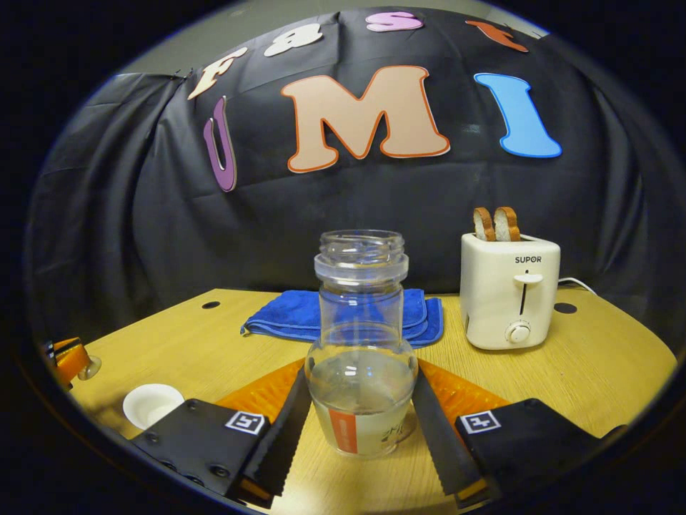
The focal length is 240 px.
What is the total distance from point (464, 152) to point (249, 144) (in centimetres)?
55.1

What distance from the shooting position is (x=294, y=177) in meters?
0.52

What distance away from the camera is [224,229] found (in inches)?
25.36

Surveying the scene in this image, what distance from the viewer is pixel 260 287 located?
2.171 ft

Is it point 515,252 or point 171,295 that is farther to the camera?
point 171,295

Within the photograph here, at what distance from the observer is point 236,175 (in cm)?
57.9

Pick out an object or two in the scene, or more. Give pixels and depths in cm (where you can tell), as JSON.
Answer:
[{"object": "clear water bottle", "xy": [360, 285]}, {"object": "folded blue towel", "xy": [279, 315], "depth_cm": 40.2}, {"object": "white toaster", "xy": [511, 289], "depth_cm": 21.2}]

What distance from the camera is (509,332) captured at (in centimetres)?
21.3

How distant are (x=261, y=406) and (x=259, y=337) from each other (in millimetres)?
314

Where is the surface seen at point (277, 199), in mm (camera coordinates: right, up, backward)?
(-169, 166, -554)

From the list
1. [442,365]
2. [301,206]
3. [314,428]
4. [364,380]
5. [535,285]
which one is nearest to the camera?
[364,380]

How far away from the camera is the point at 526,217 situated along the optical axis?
1.202ft

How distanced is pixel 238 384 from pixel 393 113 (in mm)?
614

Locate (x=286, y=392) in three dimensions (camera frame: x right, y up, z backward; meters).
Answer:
(-0.032, -0.081, -0.101)

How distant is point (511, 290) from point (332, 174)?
1.423 ft

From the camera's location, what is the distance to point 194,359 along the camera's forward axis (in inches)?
11.37

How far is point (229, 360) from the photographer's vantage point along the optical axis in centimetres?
29.3

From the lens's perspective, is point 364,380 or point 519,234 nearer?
point 364,380
